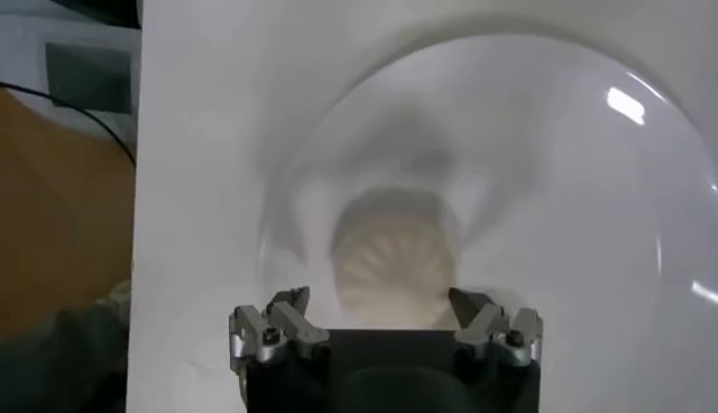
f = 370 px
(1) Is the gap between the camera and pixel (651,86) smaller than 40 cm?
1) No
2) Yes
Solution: 2
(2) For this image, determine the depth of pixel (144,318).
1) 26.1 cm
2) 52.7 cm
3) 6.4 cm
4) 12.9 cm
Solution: 1
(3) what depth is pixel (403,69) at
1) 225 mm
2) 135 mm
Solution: 1
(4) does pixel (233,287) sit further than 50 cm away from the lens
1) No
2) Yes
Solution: 1
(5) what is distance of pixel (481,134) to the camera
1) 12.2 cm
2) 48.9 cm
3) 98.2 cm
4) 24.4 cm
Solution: 4
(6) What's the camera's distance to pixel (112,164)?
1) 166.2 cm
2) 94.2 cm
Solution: 2
